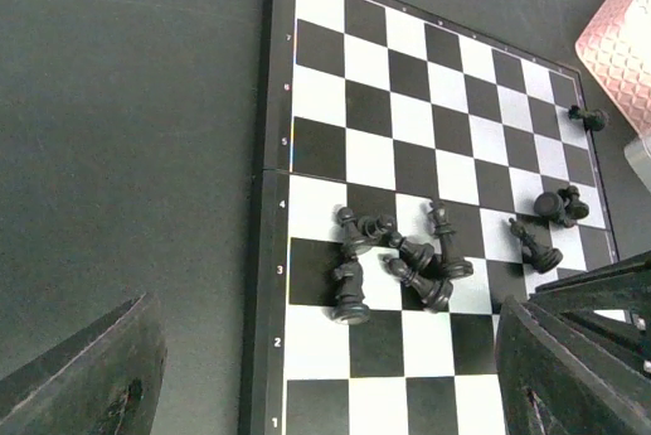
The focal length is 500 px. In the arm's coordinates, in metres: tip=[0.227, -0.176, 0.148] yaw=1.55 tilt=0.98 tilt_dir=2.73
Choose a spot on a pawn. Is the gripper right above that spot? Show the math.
Pawn: pixel (435, 293)
Going straight down, the gripper lands at: (168, 355)
Offset right in the picture ≈ 0.119 m
Offset up in the picture ≈ 0.032 m
Picture right, in the arm's axes = (cos(yaw), sin(yaw)) = (cos(1.55), sin(1.55)) = (0.021, 1.000)
Picture up, in the arm's axes = (-sin(yaw), cos(yaw)) = (-1.000, 0.021)
Move = offset right × picture right + offset up × picture up = 0.119 × (0.021, 1.000) + 0.032 × (-1.000, 0.021) = (-0.030, 0.120) m
New position = tip + move = (0.227, -0.176) + (-0.030, 0.120) = (0.197, -0.056) m
Length of the move = √((-0.030)² + 0.120²) = 0.124 m
Lined up (within 0.02 m)? 0.124 ≥ 0.02, so no
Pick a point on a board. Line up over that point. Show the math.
Board: pixel (393, 106)
Going straight down, the gripper lands at: (168, 355)
Offset right in the picture ≈ 0.107 m
Offset up in the picture ≈ 0.143 m
Picture right, in the arm's axes = (cos(yaw), sin(yaw)) = (cos(1.55), sin(1.55)) = (0.021, 1.000)
Picture up, in the arm's axes = (-sin(yaw), cos(yaw)) = (-1.000, 0.021)
Move = offset right × picture right + offset up × picture up = 0.107 × (0.021, 1.000) + 0.143 × (-1.000, 0.021) = (-0.141, 0.110) m
New position = tip + move = (0.227, -0.176) + (-0.141, 0.110) = (0.086, -0.066) m
Length of the move = √((-0.141)² + 0.110²) = 0.179 m
Already lined up (within 0.02 m)? 0.179 ≥ 0.02, so no
